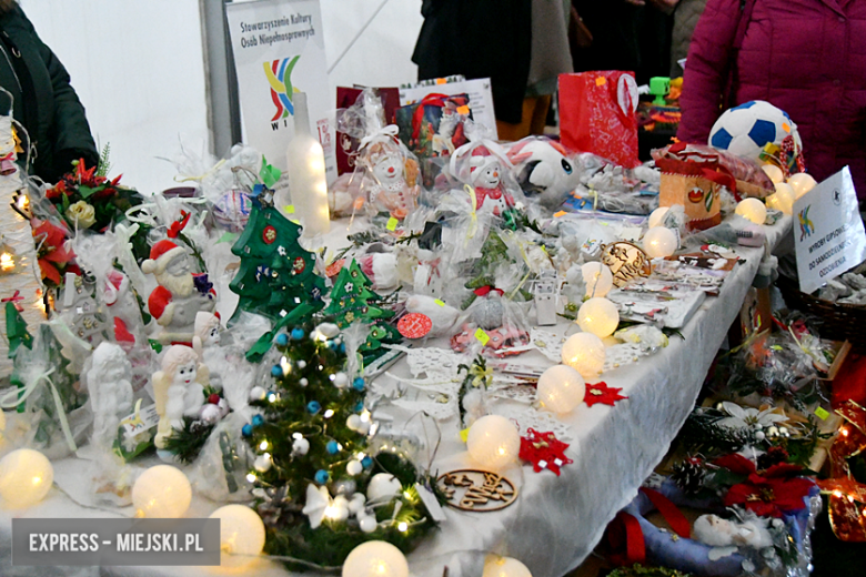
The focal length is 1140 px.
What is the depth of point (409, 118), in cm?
238.7
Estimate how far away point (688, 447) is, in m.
2.055
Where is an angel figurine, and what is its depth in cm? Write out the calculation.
Location: (109, 392)
Edges: (106, 449), (112, 343)
Span in pixels = sqrt((112 - 106)**2 + (449 - 343)**2) = 106 px
True span ~ 13.5 cm
Distance from the camera = focal length * true span / span in pixels = 1140 * 13.5 / 106 = 145.2 cm
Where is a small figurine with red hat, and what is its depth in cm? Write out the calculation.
Location: (177, 292)
Edges: (167, 240), (187, 344)
Span in pixels = sqrt((187 - 167)**2 + (344 - 240)**2) = 106 px
True span ~ 15.3 cm
Distance from the camera = focal length * true span / span in pixels = 1140 * 15.3 / 106 = 164.5 cm
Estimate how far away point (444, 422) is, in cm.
153.3
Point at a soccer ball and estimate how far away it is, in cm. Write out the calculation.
Location: (752, 129)
Edges: (710, 134), (795, 124)
Span in pixels = sqrt((795 - 710)**2 + (134 - 124)**2) = 86 px
True span ~ 19.2 cm
Distance from the camera = focal length * true span / span in pixels = 1140 * 19.2 / 86 = 254.5 cm
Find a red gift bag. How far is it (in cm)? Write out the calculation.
Location: (600, 114)
Edges: (580, 73), (627, 168)
Span in pixels = sqrt((627 - 580)**2 + (168 - 73)**2) = 106 px
True span ~ 24.5 cm
Distance from the camera = focal length * true span / span in pixels = 1140 * 24.5 / 106 = 263.5 cm
